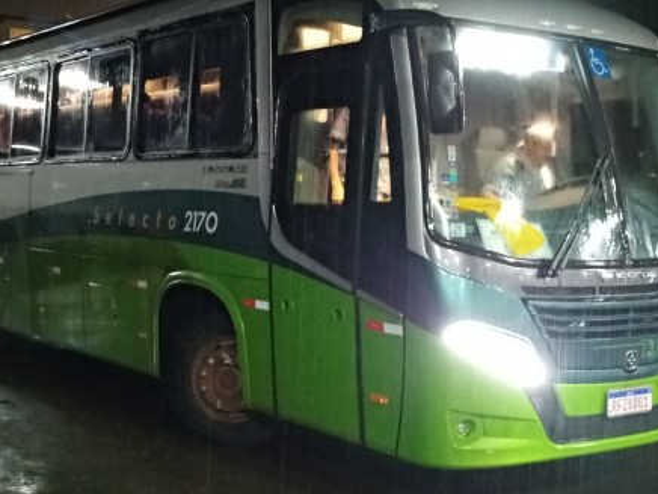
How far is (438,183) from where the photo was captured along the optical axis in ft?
18.3

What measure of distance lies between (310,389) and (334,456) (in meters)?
1.09

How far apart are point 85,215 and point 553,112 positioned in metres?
4.38

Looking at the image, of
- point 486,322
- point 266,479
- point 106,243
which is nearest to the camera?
point 486,322

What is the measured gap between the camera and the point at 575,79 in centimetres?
618

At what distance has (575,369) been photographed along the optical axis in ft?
18.5

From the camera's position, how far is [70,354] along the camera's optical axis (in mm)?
11233

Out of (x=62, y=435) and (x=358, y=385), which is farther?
(x=62, y=435)

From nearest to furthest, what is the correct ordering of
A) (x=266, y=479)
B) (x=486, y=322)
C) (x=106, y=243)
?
(x=486, y=322), (x=266, y=479), (x=106, y=243)

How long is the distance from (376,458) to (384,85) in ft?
9.25

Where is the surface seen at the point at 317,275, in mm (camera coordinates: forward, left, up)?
(6110, 72, -181)

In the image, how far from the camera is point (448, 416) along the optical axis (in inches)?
214

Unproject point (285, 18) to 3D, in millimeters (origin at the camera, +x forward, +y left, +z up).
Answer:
(6536, 294, 1556)

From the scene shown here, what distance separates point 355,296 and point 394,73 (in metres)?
1.36

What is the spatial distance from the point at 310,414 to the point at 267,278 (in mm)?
943

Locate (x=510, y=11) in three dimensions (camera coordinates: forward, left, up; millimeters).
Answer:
(6098, -1151, 1491)

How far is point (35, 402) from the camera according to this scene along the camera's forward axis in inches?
338

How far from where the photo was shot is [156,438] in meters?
7.48

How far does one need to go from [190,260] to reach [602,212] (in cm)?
300

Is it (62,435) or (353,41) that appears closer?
(353,41)

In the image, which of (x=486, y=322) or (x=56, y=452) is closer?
(x=486, y=322)

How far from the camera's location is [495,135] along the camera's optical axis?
19.2 ft

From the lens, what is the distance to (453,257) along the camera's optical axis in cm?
544
